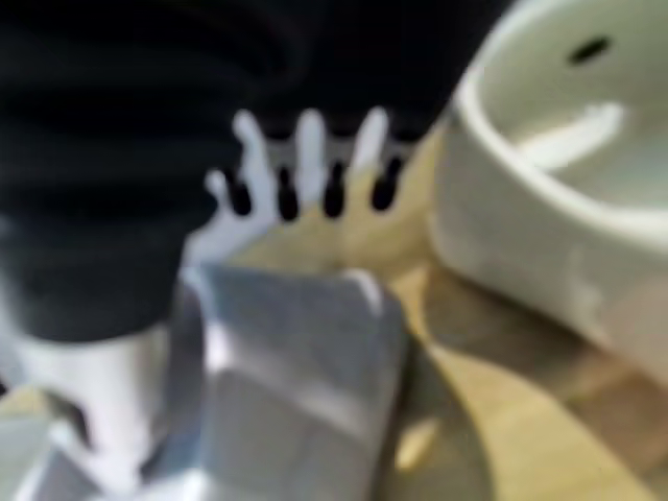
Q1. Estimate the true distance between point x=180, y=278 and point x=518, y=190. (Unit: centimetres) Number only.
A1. 8.4

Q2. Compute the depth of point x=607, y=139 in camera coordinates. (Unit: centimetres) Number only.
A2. 11.2

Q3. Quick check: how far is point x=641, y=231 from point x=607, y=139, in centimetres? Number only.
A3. 6.0

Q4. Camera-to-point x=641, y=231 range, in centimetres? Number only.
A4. 7.2

